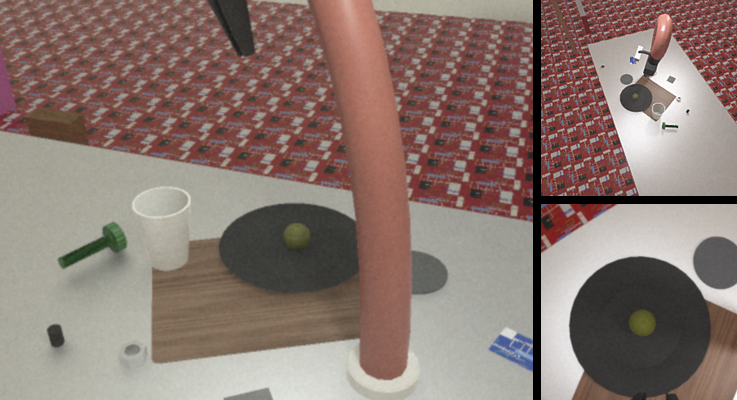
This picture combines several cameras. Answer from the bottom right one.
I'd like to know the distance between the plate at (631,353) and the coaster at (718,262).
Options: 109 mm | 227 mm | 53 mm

227 mm

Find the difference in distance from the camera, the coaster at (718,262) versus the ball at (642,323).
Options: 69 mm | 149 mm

69 mm

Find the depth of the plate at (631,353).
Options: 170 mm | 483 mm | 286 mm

483 mm

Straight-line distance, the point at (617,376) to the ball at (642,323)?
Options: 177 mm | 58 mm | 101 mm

101 mm

